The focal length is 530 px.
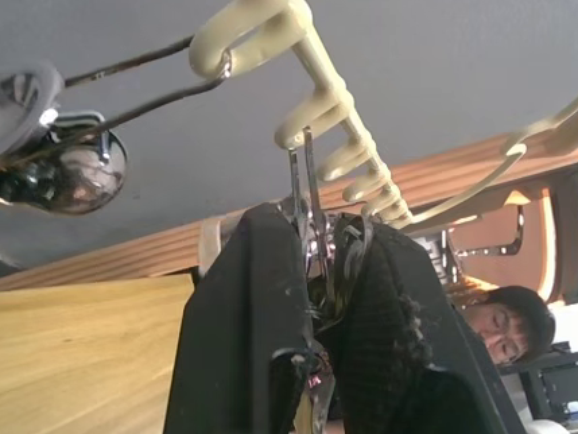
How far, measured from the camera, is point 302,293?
0.230 ft

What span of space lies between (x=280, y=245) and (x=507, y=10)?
1.589 ft

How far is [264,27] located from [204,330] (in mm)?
67

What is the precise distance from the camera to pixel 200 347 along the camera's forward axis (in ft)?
0.216

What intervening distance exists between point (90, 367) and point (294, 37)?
35.2 centimetres

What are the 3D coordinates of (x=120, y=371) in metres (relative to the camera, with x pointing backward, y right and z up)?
(-0.418, -0.134, -0.122)

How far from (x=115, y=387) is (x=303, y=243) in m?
0.364

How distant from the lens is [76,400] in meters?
0.363

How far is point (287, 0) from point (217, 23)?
0.020 m

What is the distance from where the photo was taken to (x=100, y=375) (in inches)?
15.58

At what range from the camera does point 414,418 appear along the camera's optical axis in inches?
2.63

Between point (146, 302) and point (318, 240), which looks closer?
point (318, 240)

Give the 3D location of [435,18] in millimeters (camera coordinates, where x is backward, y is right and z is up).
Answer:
(-487, 136, 185)

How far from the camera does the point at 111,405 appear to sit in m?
0.390

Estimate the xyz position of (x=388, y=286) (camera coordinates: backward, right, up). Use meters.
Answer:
(-0.074, 0.014, -0.010)

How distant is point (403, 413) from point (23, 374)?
334mm

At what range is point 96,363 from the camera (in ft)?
1.304

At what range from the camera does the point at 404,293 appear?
72mm

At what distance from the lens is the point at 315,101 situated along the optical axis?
0.141 m
